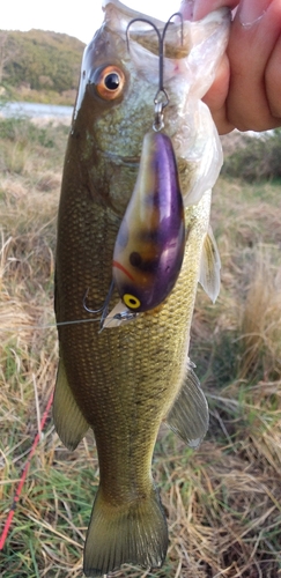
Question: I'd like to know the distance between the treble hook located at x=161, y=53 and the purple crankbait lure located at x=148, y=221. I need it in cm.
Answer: 5.7 centimetres

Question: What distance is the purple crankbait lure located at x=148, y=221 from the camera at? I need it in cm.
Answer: 22.1 centimetres

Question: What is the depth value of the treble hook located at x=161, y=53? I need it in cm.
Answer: 24.0 centimetres

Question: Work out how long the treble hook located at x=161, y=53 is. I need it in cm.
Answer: 3.4 centimetres

